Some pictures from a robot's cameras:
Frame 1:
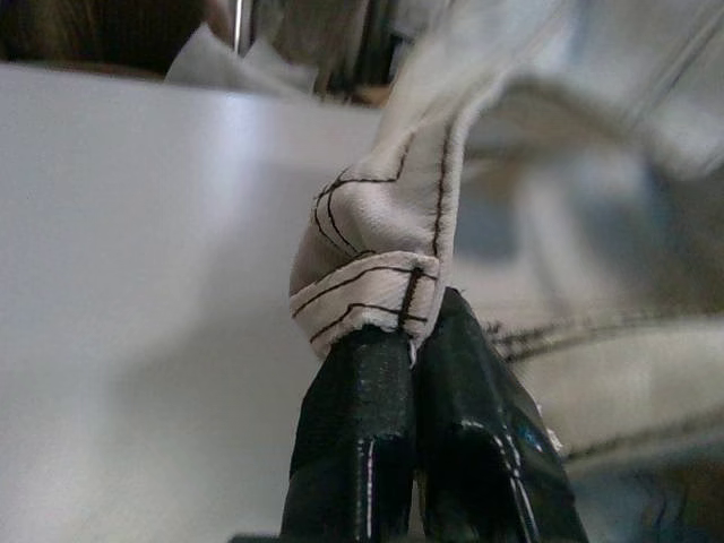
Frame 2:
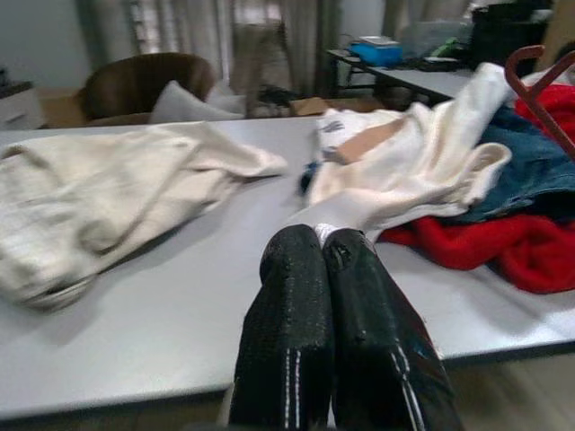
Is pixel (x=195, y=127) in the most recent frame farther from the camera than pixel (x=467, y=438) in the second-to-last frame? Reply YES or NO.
YES.

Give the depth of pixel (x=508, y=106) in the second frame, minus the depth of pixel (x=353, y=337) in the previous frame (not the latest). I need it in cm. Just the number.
40.4

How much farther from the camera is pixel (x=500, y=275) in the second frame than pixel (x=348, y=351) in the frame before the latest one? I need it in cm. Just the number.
29.2

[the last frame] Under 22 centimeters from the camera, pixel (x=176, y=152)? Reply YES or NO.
NO.

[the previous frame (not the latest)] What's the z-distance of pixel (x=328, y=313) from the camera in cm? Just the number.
7.9

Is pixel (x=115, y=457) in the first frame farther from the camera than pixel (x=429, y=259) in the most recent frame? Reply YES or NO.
NO.

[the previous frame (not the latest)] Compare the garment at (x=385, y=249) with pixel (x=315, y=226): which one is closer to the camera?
garment at (x=385, y=249)

